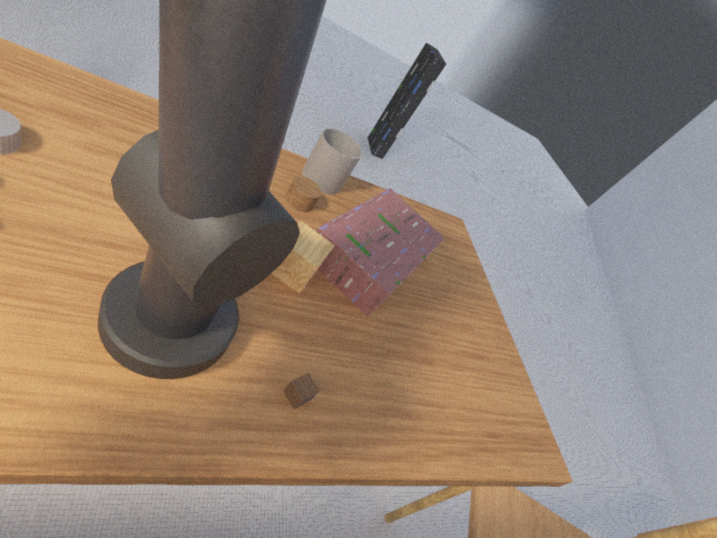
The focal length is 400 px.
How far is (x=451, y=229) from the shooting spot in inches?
37.12

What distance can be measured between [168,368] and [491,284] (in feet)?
7.989

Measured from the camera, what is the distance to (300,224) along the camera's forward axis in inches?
22.96

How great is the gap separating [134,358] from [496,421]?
0.510 metres

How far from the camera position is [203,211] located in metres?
0.287

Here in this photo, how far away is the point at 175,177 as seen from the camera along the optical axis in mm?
269

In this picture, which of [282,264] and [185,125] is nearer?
[185,125]

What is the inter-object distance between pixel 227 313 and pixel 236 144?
0.264 metres

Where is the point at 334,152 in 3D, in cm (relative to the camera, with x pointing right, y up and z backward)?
(-4.2, 20.5, -71.6)

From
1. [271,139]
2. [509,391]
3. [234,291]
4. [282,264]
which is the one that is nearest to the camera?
[271,139]

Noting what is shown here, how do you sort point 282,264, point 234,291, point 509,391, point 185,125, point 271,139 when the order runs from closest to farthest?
point 185,125
point 271,139
point 234,291
point 282,264
point 509,391

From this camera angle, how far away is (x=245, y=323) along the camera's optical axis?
508 millimetres

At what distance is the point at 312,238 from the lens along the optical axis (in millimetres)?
576

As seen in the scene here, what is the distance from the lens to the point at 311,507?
3.997 ft

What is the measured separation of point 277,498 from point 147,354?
3.258ft

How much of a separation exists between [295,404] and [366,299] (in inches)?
7.89

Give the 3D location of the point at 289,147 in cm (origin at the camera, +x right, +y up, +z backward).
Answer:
(-40.9, 72.5, -241.8)

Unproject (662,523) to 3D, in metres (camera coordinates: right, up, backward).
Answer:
(1.489, -1.243, -1.981)

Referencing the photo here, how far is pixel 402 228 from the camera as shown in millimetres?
717

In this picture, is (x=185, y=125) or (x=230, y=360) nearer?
(x=185, y=125)

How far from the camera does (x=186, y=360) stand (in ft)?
1.331

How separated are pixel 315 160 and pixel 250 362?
410 mm
